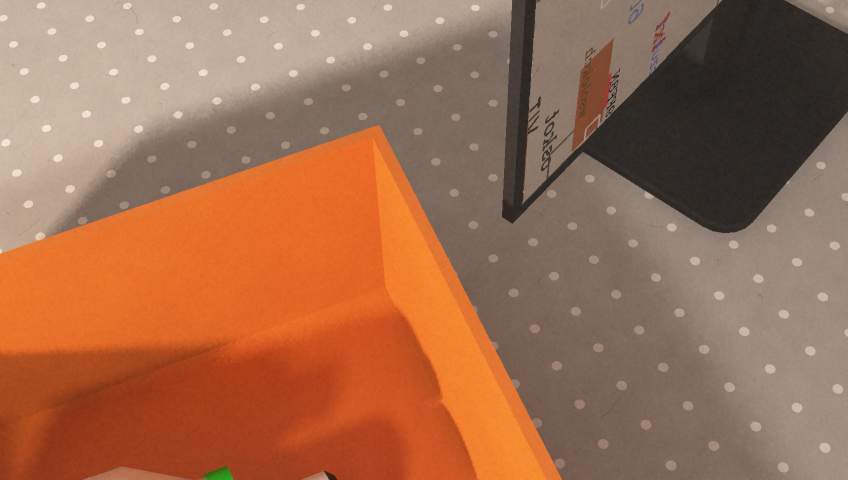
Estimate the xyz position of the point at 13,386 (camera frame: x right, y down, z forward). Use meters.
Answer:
(-0.259, 0.093, 0.839)

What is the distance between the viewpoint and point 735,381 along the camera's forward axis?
2.886ft

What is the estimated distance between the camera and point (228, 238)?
2.646 feet

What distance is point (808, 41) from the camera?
1.031 m

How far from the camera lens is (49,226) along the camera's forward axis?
0.961m

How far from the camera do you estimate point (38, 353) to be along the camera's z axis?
0.822 metres

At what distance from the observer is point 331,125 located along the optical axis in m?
1.008

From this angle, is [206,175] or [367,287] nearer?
[367,287]

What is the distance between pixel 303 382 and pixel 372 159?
172 mm

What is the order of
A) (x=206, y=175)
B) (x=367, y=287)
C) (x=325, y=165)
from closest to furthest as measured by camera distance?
(x=325, y=165)
(x=367, y=287)
(x=206, y=175)

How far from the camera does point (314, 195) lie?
2.648ft

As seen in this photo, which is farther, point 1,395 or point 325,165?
point 1,395

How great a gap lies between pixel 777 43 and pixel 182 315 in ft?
1.662

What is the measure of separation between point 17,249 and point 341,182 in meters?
0.193

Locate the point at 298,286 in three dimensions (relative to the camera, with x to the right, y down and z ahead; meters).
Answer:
(-0.083, 0.031, 0.879)

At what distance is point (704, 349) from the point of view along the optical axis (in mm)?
894

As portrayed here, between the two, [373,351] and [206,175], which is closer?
[373,351]

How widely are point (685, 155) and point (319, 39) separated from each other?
0.996 feet

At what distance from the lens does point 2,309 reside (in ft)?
2.536

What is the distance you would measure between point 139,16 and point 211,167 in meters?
0.170

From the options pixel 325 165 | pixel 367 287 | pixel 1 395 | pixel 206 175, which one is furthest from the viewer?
pixel 206 175

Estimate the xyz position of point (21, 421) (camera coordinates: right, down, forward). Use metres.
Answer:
(-0.264, 0.119, 0.871)

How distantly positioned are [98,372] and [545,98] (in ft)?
1.151
